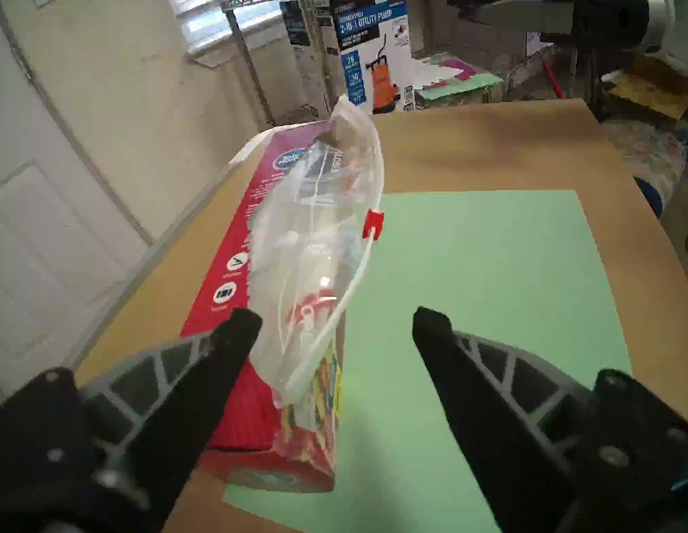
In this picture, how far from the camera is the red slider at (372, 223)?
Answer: 14.7 centimetres
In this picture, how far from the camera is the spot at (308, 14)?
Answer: 52.3 centimetres
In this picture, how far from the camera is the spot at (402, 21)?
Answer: 67.5 centimetres
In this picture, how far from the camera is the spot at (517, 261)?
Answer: 24.1 centimetres
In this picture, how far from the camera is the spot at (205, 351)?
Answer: 9.5 centimetres
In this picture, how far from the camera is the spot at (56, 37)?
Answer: 62.2 centimetres
